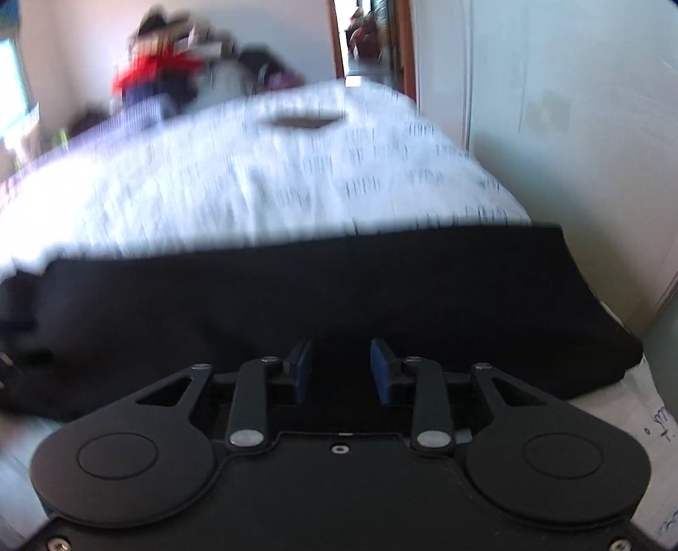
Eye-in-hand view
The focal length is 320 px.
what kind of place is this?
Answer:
a bedroom, over a bed
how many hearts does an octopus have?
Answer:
three hearts
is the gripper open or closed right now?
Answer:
The gripper is open, with a gap between its two fingers.
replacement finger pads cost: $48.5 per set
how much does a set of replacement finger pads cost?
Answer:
A set of replacement finger pads costs $48.5.
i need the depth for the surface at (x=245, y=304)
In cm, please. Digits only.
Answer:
18.4
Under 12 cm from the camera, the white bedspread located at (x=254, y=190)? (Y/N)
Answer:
N
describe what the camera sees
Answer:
An open black gripper faces a dark folded cloth lying on a white patterned bedspread, with a blurry pile of clothes and a doorway in the background.
